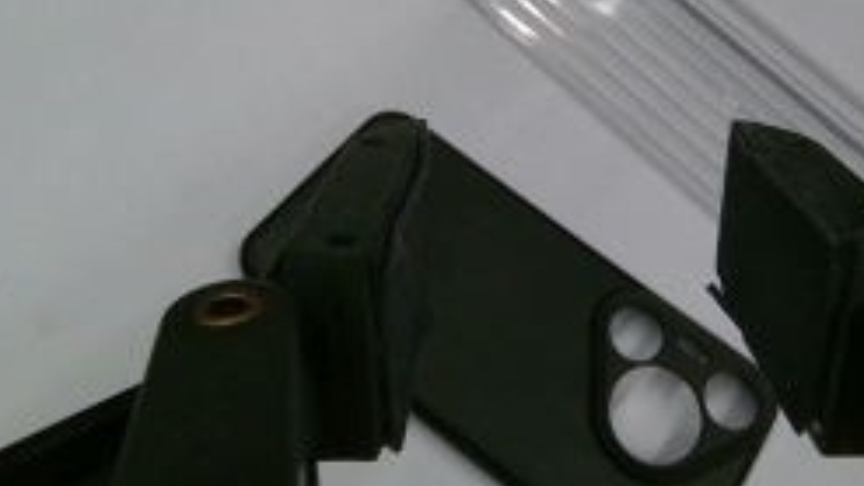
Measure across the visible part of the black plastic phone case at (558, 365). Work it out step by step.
Physical size ≈ 7.4 cm
Endpoints: (484, 468), (624, 275)
Size in pixels = √((624 − 484)² + (468 − 275)²) = 238 px
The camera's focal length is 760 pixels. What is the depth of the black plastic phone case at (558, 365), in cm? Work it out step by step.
Depth = focal length × physical size ÷ size in pixels = 760 × 7.4 ÷ 238 = 23.6 cm
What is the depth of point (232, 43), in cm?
27.4
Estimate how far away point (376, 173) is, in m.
0.09
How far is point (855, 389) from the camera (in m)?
0.08
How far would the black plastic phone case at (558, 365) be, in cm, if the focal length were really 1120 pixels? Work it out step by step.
Depth = focal length × physical size ÷ size in pixels = 1120 × 7.4 ÷ 238 = 34.8 cm
